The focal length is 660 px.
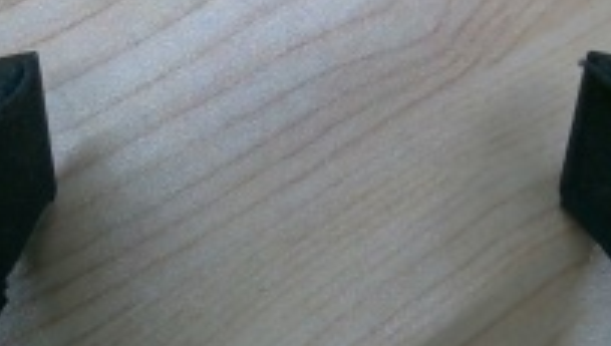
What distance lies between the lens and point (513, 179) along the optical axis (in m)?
0.10

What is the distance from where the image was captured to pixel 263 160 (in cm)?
10.1

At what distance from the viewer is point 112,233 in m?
0.10

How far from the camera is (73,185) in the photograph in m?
0.10

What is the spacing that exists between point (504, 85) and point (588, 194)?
2.5 cm

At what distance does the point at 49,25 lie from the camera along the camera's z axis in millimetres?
107

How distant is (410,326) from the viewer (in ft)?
0.31

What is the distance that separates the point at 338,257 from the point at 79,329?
38 millimetres

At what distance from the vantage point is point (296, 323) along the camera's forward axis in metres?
0.09

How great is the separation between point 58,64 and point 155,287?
0.133 feet

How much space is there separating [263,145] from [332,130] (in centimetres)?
1.1

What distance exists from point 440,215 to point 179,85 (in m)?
0.05

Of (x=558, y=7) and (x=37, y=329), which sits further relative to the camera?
(x=558, y=7)

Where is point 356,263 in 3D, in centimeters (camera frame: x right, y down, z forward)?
(0.7, 1.3, 9.7)

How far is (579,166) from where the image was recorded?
0.300ft

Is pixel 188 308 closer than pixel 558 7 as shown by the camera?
Yes

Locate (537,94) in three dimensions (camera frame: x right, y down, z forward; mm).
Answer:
(38, -13, 108)

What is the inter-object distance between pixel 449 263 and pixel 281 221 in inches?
0.99

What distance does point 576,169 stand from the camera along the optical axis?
9.2 centimetres

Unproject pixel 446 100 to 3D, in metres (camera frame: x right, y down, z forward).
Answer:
(0.023, -0.012, 0.107)
